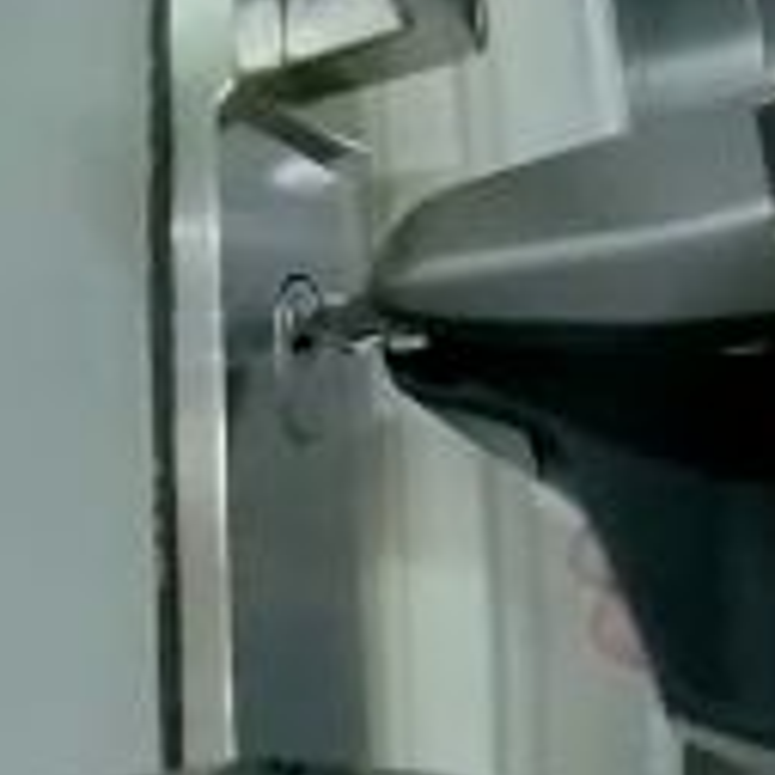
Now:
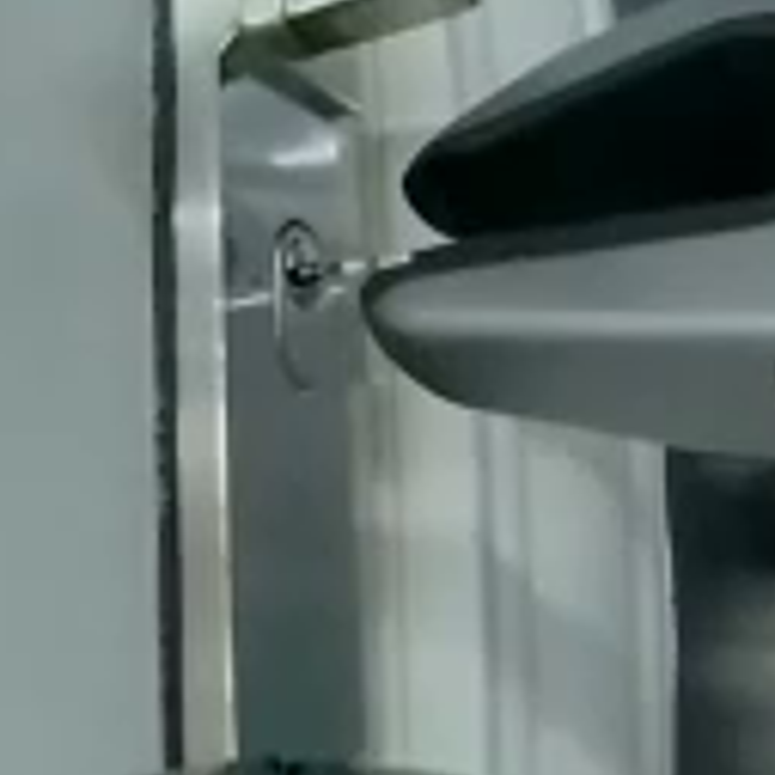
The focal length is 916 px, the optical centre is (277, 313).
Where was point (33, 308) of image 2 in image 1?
[25, 379]
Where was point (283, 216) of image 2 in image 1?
[284, 265]
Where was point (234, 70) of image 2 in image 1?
[233, 116]
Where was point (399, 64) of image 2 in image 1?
[404, 107]
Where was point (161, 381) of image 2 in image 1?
[159, 416]
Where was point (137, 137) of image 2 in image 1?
[133, 194]
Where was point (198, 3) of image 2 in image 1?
[195, 35]
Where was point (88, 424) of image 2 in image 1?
[84, 495]
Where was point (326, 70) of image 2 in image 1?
[327, 113]
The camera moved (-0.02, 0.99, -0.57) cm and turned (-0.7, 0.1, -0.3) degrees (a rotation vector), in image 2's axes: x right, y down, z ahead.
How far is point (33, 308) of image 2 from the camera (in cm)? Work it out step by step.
Same point in image 1: (25, 379)
Lens distortion: small
Without the rotation = (25, 379) rotated by (0.7, -0.1, 0.3) degrees = (23, 366)
Shift in y = 366 − 308 = 58 px
Pixels from centre = 366 − 313 = 53 px
Depth = (focal length × move down − pixels from centre × move ahead) / shift = (916 × 0.99 − 53 × (-0.57)) / 58 = (906.84 − (-30.21)) / 58 = 937.05 / 58 = 16.2 cm
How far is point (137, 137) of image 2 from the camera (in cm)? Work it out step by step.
Same point in image 1: (133, 194)
Lens distortion: small
Without the rotation = (133, 194) rotated by (0.7, -0.1, 0.3) degrees = (132, 182)
Shift in y = 182 − 137 = 45 px
Pixels from centre = 182 − 313 = -131 px
Depth = (focal length × move down − pixels from centre × move ahead) / shift = (916 × 0.99 − (-131) × (-0.57)) / 45 = (906.84 − 74.67) / 45 = 832.17 / 45 = 18.5 cm
